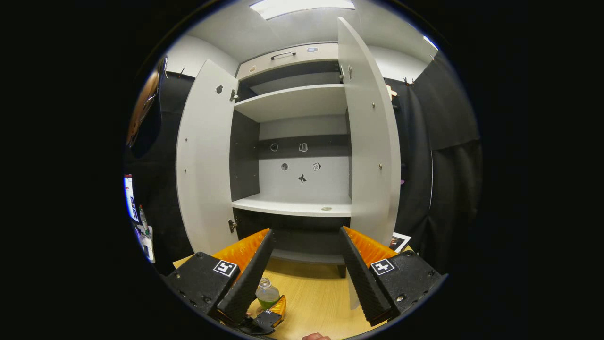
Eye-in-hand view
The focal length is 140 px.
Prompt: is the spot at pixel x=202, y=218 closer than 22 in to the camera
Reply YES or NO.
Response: YES.

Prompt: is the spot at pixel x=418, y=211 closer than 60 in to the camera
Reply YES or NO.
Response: YES.

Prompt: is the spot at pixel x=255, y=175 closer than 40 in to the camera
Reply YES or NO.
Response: YES.

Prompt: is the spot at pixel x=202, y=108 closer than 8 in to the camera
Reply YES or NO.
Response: NO.

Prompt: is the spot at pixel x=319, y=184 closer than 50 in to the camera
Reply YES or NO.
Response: YES.

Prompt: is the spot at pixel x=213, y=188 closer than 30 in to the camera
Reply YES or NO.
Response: YES.

